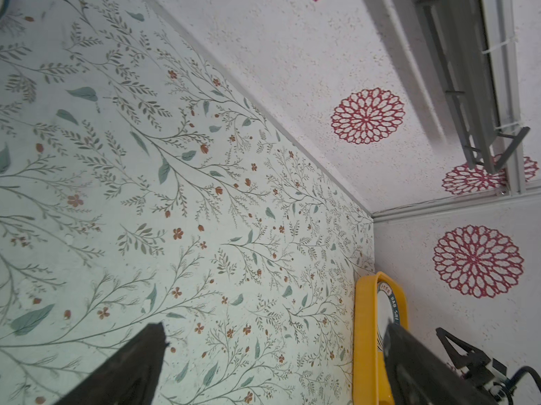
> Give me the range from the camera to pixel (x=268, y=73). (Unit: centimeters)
~52.0cm
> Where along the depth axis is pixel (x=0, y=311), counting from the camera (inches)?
~8.7in
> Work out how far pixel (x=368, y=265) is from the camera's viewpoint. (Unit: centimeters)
~79.6cm
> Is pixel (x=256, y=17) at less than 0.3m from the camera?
no
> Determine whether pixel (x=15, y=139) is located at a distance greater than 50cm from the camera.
no
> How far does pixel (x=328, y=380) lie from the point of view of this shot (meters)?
~0.530m
